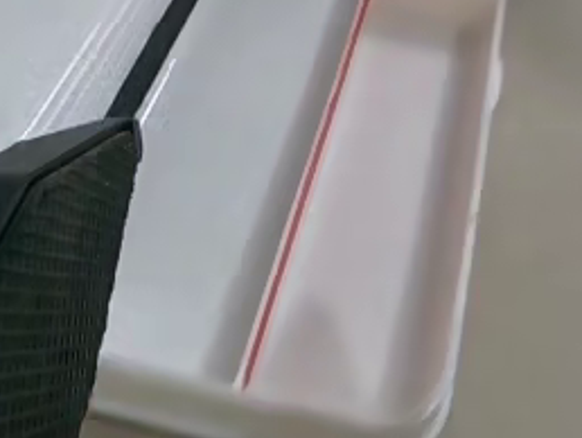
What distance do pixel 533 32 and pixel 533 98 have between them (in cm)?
2.9

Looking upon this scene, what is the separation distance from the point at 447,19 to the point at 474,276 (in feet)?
0.294

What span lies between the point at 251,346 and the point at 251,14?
0.333 ft

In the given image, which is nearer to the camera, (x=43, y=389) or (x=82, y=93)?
(x=43, y=389)

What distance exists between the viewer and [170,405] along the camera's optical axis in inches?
6.40

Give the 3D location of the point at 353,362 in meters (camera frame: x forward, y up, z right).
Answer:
(0.182, -0.028, 0.013)

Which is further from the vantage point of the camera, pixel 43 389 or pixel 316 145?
pixel 316 145

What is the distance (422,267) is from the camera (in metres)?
0.196

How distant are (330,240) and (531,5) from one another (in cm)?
10.8

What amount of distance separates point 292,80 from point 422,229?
54 millimetres

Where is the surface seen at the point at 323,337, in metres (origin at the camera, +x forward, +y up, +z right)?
(0.186, -0.024, 0.007)

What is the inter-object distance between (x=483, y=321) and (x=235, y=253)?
0.179 ft

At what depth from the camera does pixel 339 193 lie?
0.211 metres

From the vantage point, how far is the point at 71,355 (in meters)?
0.084

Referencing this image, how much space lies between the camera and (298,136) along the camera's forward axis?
0.719 ft

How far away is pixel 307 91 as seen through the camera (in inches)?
8.89

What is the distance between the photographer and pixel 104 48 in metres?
0.207

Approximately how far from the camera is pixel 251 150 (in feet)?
0.696

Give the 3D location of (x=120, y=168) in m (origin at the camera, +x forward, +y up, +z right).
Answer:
(0.100, 0.006, -0.019)

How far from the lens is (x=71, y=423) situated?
0.280 feet
